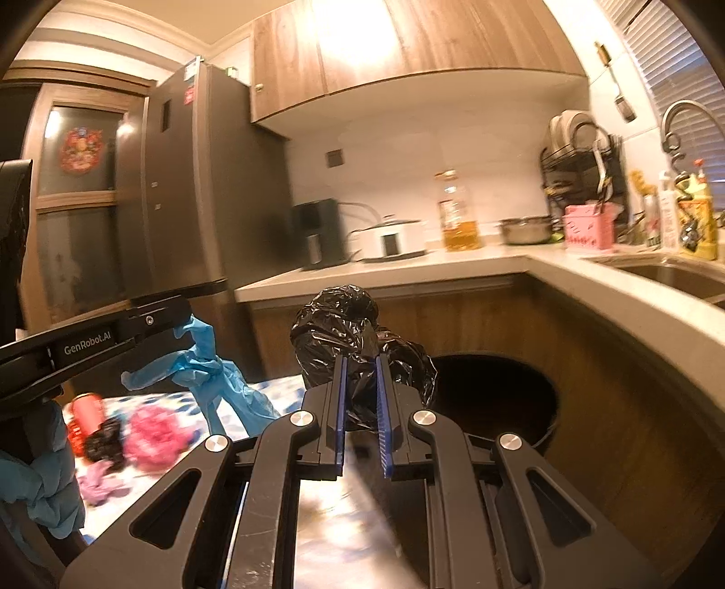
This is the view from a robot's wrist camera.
(1) What's the camera's distance to the pale worktop @ (453, 267) (cm)? Answer in JSON.
Solution: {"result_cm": 75.1}
(2) How far away from the viewer does the round dark bin @ (499, 399) sit (cm)? Answer in JSON.
Solution: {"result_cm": 34.2}
(3) What's the as-the-crow-flies distance from the scrunched black plastic bag @ (349, 331) to the round dark bin @ (499, 399) (cm)? Answer in JSON.
Solution: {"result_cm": 31.0}
